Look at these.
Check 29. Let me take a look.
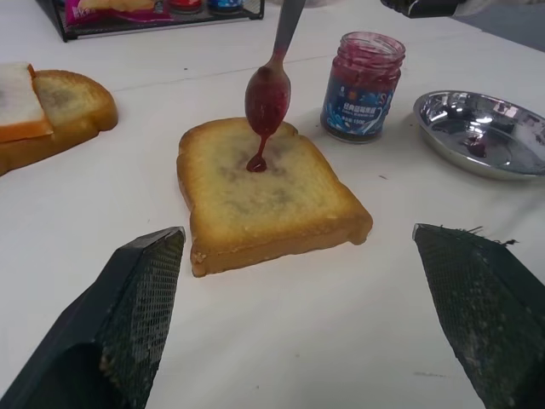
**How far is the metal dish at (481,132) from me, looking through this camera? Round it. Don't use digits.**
Thirteen inches.

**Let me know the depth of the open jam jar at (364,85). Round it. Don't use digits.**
Eleven inches.

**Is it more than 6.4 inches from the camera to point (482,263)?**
Nope.

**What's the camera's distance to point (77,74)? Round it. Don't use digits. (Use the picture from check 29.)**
Twelve inches.

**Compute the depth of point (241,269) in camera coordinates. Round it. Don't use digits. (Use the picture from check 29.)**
Eight inches.

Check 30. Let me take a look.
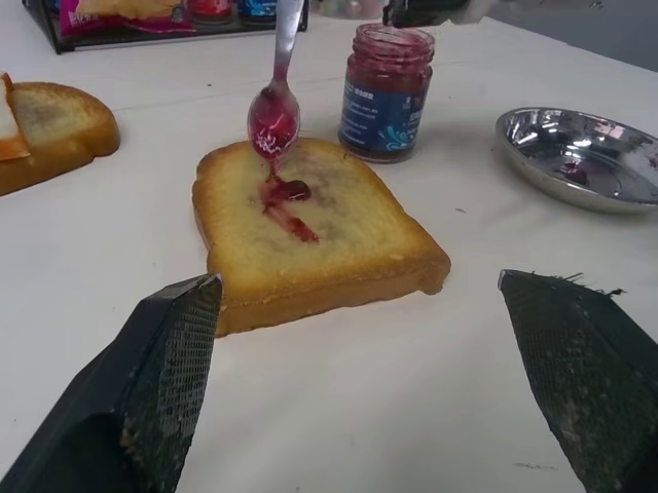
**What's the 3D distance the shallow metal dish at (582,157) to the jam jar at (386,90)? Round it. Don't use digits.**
Seven inches.

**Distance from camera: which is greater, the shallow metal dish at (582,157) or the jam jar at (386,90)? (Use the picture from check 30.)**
The shallow metal dish.

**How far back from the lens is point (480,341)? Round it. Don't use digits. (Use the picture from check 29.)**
Three inches.

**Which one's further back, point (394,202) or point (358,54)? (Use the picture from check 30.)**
Point (358,54).

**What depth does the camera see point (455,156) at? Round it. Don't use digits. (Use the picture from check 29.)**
Eleven inches.

